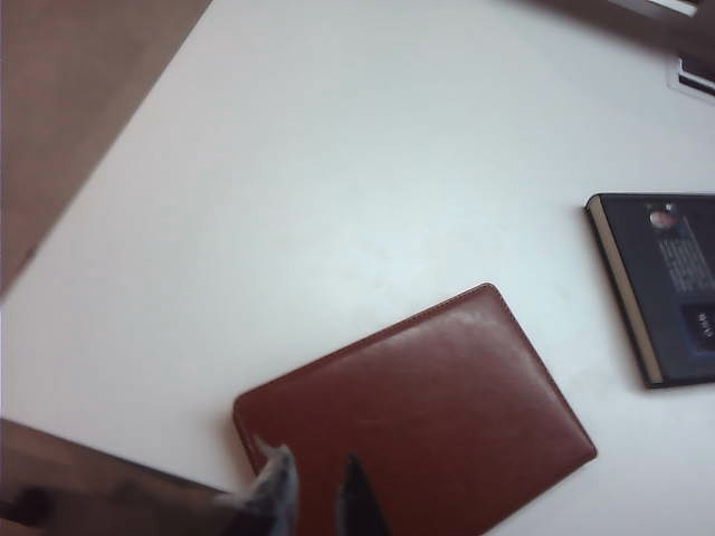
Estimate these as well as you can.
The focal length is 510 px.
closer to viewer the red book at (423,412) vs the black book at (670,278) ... The red book
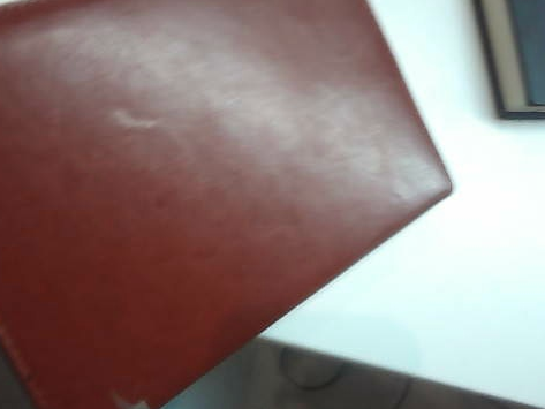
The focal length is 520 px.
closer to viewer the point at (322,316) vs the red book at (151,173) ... The red book at (151,173)
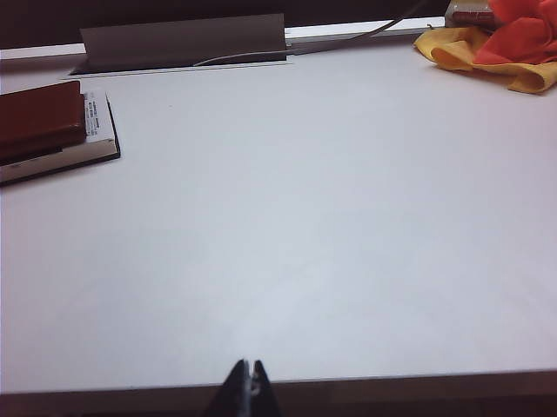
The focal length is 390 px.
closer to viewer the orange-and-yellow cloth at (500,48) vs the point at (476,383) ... The point at (476,383)
